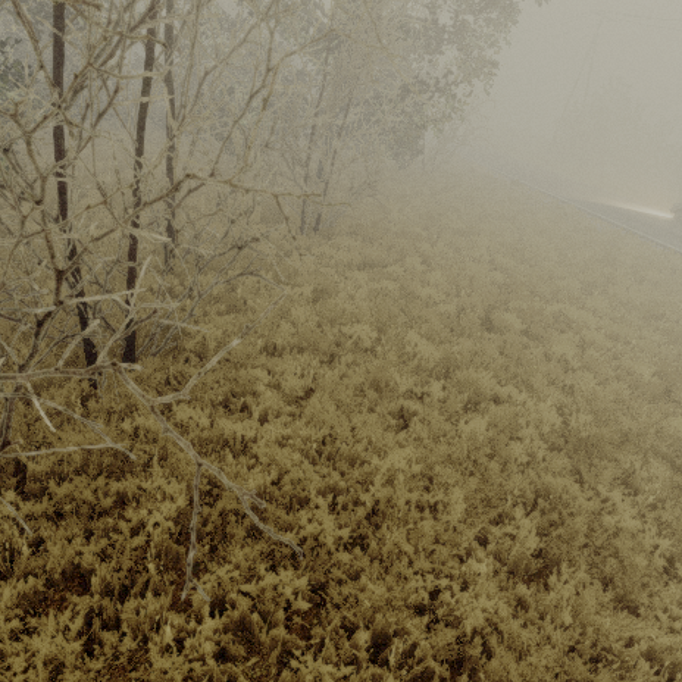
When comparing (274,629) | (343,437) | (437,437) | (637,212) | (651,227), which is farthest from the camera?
(637,212)

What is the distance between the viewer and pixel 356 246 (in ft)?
42.4

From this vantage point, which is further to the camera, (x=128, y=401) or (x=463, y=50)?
(x=463, y=50)

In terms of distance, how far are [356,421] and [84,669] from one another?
3.80 meters

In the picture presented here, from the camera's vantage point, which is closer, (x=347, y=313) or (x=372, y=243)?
(x=347, y=313)

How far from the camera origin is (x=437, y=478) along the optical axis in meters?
5.84

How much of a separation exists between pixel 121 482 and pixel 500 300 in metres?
8.41

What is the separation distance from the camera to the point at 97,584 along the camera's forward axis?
13.1ft

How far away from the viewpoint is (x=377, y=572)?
4.36 metres

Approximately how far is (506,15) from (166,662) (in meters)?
19.2

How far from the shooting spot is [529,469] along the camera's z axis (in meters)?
6.15

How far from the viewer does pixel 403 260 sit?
486 inches

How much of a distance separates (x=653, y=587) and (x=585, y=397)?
3311mm

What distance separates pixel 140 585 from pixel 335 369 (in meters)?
4.01

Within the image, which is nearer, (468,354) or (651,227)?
(468,354)

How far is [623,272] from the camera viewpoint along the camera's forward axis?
576 inches

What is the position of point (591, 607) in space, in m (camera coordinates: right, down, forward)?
(2.27, 2.42, 4.18)

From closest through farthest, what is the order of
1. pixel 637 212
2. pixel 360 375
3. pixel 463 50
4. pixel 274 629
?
1. pixel 274 629
2. pixel 360 375
3. pixel 463 50
4. pixel 637 212

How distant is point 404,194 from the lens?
2043 cm

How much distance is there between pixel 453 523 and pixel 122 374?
441 centimetres

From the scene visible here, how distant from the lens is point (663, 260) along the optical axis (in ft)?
54.3

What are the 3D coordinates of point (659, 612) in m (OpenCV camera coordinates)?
(3.04, 2.59, 4.41)

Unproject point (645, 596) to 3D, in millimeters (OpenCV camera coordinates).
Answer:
(3033, 2541, 4602)
